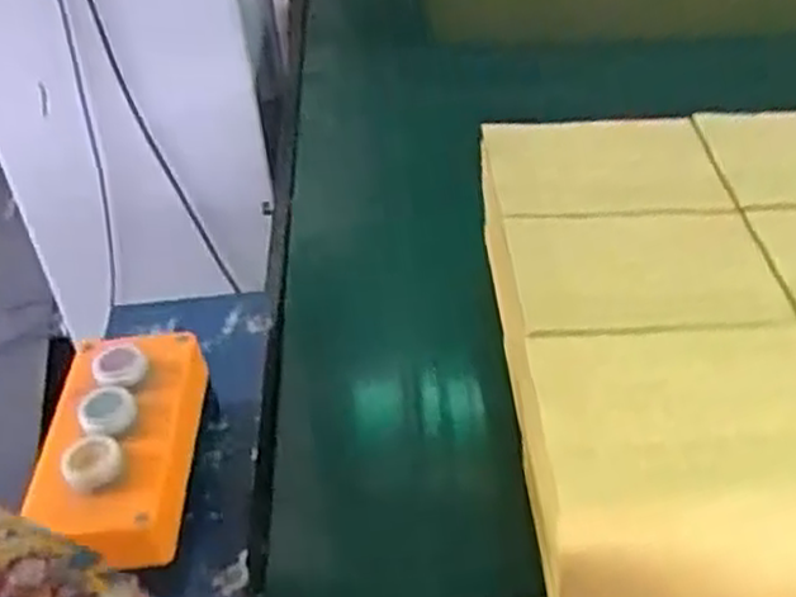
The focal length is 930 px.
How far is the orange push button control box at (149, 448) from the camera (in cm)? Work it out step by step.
Edge pixels: (163, 332), (118, 569)
Actual size ~ 13.3 cm
Apparent size = sqrt((163 - 118)**2 + (569 - 332)**2) = 241 px
Depth = focal length * actual size / apparent size = 930 * 13.3 / 241 = 51.3 cm
